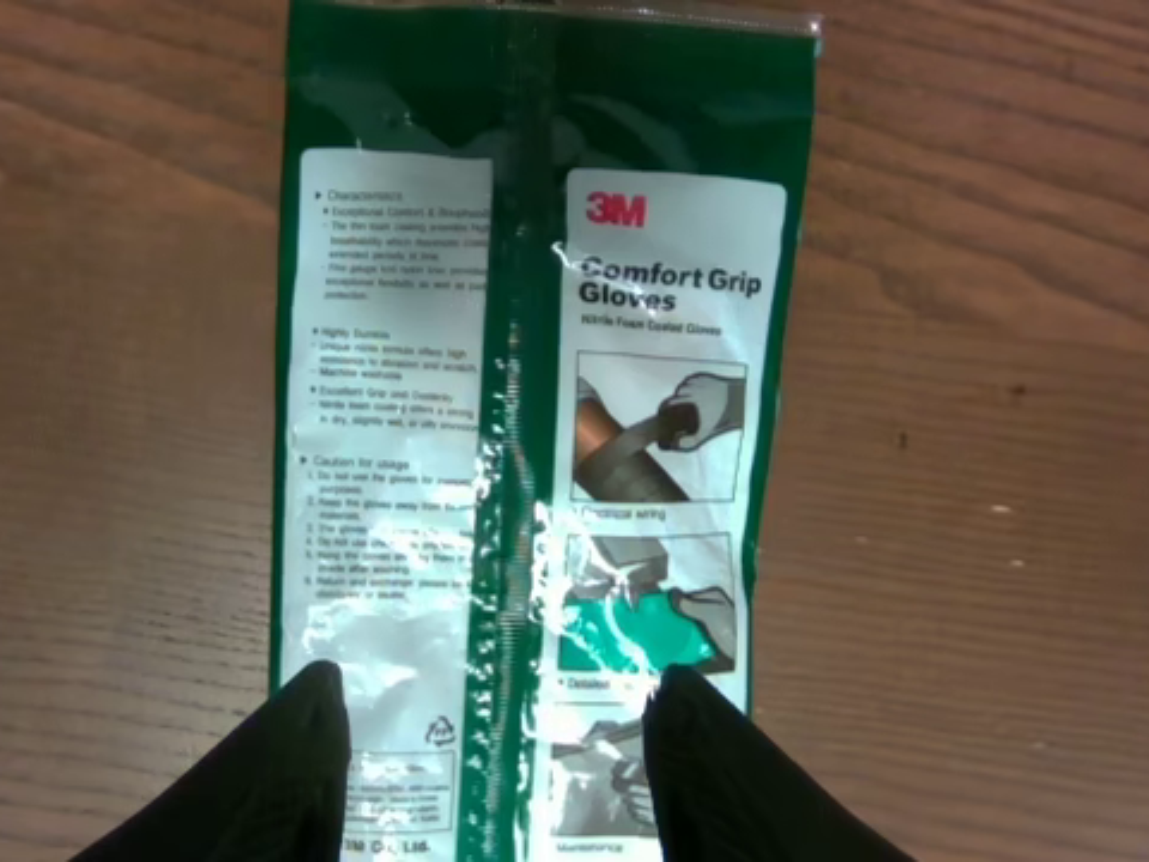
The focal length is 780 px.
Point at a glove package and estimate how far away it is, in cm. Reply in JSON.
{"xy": [546, 154], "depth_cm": 19.7}
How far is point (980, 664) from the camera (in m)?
0.23
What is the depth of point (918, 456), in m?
0.23
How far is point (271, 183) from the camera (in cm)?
20.6
